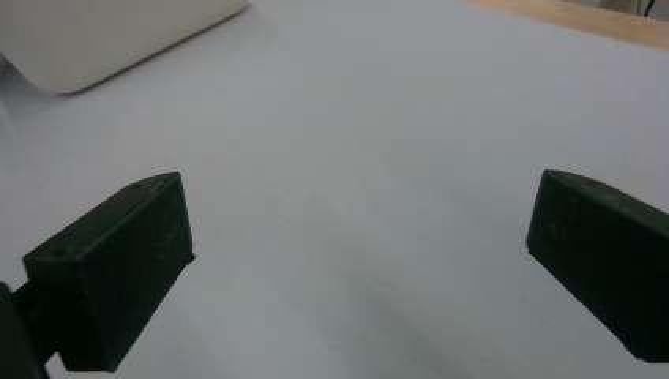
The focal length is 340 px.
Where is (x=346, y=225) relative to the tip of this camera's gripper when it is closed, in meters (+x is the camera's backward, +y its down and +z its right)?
(-0.085, 0.014, -0.002)

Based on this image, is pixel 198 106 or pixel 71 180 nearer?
pixel 71 180

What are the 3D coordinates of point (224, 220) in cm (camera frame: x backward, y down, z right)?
(-20.9, 1.9, -6.6)

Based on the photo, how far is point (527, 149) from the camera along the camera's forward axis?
221 mm

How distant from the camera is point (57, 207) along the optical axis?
9.04 inches

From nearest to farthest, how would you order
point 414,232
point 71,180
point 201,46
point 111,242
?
point 111,242
point 414,232
point 71,180
point 201,46

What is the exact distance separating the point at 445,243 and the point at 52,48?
13.60 inches

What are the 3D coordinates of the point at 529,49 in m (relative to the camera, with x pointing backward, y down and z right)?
(-0.294, -0.120, 0.169)

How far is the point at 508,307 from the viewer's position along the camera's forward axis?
6.25 inches

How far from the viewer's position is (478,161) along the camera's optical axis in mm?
218

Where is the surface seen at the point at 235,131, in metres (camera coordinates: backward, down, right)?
(-0.262, -0.044, -0.075)

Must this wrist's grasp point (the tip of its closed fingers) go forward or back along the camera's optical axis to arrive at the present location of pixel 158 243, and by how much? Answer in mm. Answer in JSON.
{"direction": "back", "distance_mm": 38}

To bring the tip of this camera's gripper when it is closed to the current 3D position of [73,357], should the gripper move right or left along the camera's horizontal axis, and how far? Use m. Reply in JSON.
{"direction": "left", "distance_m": 0.054}

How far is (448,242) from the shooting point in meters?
0.18

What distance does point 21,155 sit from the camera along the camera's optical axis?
270 millimetres

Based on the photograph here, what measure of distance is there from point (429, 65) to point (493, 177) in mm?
132

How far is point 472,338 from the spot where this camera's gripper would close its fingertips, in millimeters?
89

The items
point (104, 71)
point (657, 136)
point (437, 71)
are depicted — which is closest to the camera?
point (657, 136)

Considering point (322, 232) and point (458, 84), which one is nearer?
point (322, 232)

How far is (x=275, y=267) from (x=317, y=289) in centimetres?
2.7

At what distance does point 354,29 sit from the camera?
35.1cm

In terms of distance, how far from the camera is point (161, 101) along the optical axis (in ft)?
0.99

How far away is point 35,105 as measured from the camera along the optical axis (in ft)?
1.04

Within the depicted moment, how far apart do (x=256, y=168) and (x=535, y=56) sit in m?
0.25

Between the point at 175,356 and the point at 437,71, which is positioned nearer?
the point at 175,356

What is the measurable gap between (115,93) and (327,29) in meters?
0.21

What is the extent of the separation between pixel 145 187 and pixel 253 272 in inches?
4.54
